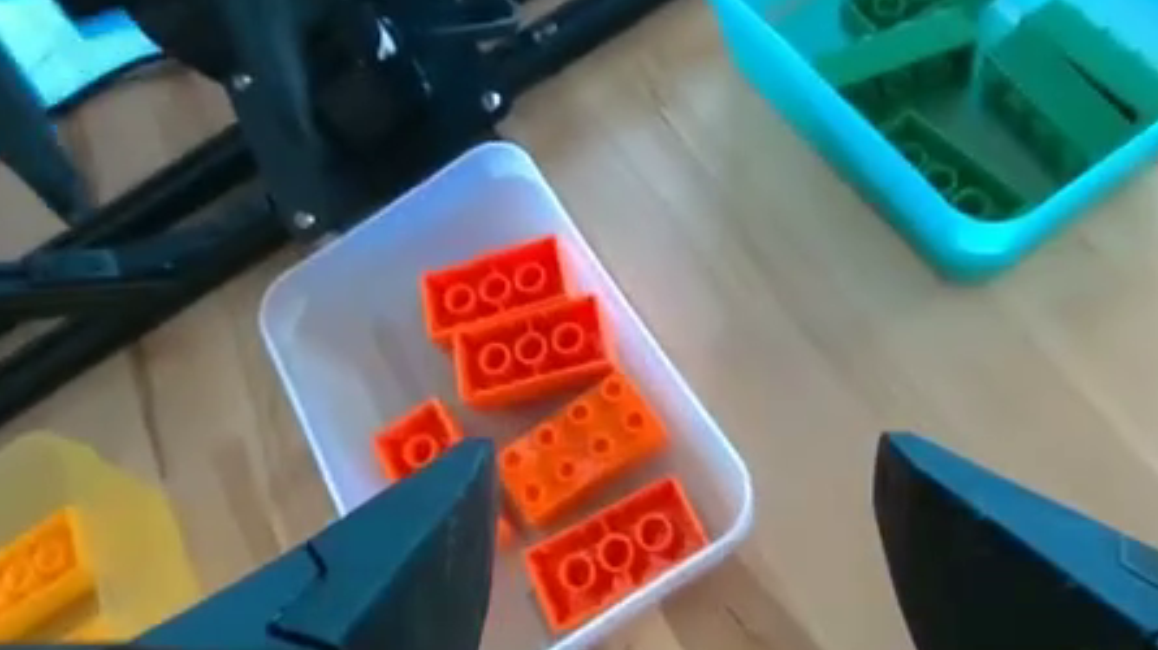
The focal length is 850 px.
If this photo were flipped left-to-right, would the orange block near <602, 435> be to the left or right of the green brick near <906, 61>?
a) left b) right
b
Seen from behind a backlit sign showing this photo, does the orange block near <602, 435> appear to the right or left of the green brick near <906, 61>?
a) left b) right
b
